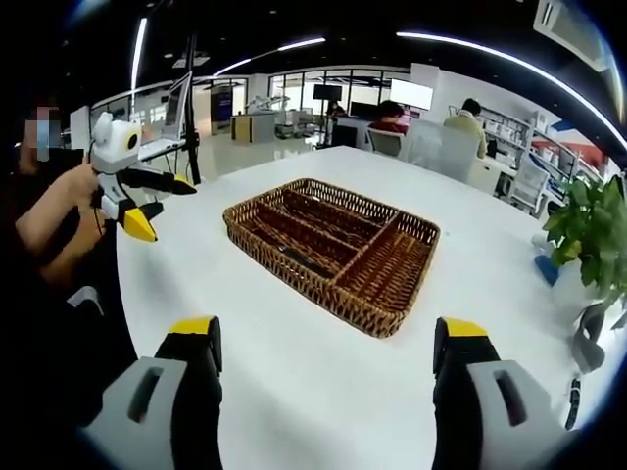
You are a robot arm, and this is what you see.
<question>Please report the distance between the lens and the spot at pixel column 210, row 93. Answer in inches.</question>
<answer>172</answer>
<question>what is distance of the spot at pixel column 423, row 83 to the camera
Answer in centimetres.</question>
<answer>341</answer>
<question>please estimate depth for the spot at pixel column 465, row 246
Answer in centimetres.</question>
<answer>43</answer>
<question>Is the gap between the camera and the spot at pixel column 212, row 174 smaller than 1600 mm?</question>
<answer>Nope.</answer>
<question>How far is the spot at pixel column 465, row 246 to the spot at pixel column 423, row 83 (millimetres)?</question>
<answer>4826</answer>
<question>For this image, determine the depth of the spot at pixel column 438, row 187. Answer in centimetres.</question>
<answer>77</answer>
